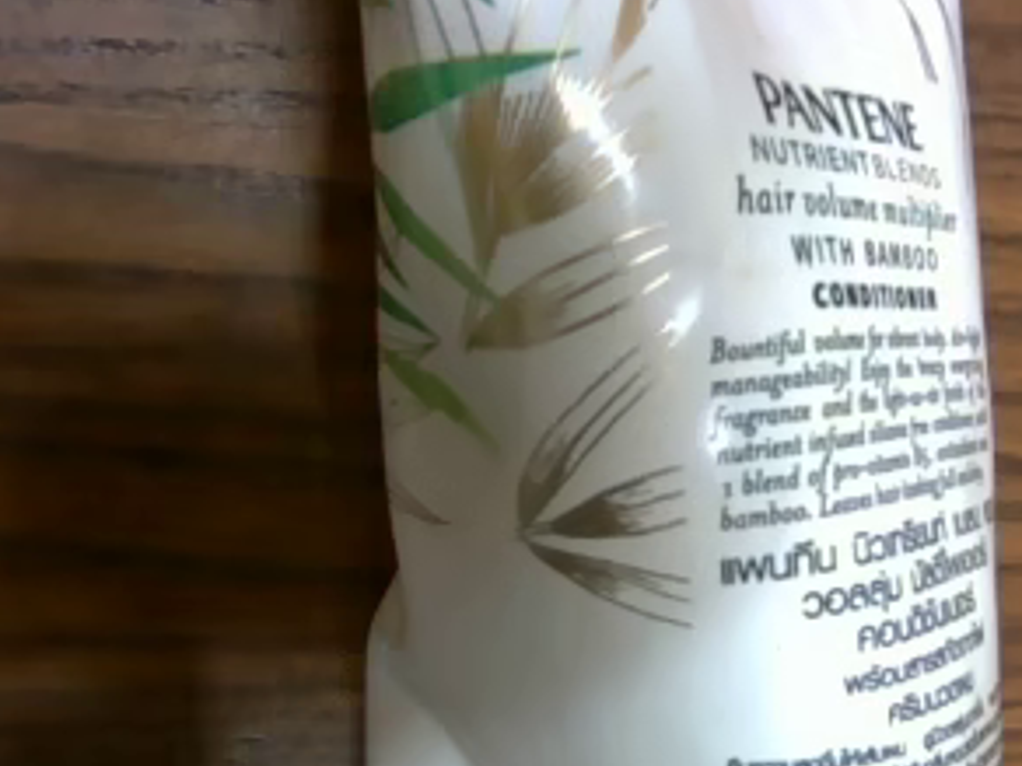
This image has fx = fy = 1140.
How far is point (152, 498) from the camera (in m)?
0.11
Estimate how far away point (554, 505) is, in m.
0.08
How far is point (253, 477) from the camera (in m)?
0.11
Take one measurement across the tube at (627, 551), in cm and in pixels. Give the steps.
Actual size ≈ 4.8 cm
Edge pixels: (399, 555), (993, 547)
Size in the image = sqrt((993 - 399)^2 + (555 - 547)^2) = 594 px
